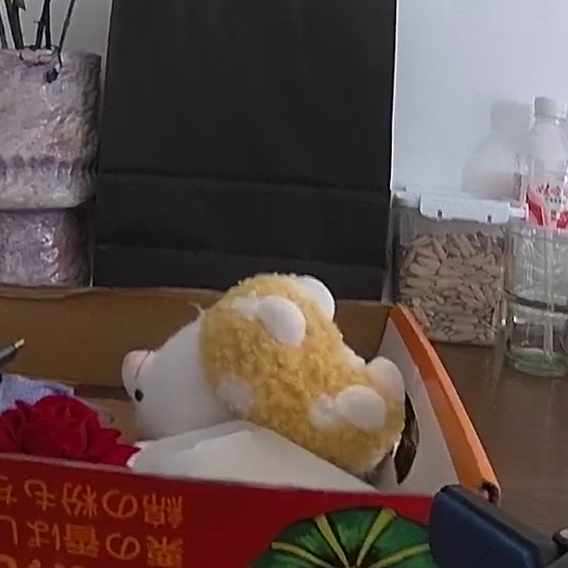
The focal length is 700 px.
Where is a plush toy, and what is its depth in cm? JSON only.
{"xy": [263, 356], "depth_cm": 28.7}
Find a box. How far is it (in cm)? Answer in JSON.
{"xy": [103, 554], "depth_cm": 19.8}
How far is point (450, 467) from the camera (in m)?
0.216
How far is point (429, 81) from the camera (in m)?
0.623
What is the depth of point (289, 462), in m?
0.264
